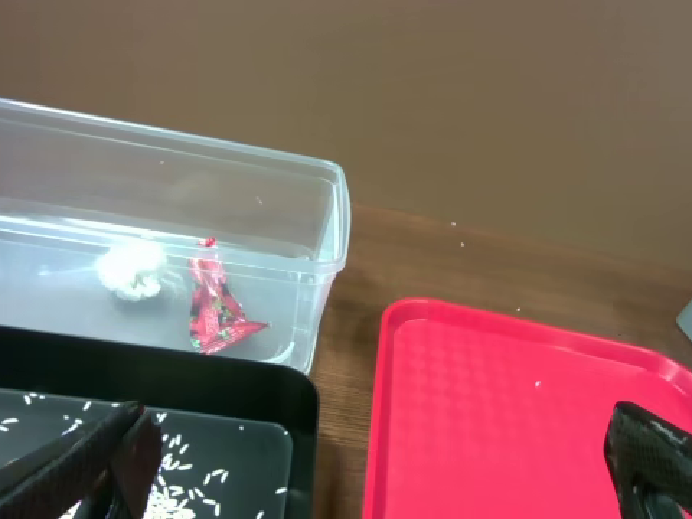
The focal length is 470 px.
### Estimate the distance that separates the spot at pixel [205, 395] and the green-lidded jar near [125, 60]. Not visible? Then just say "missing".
missing

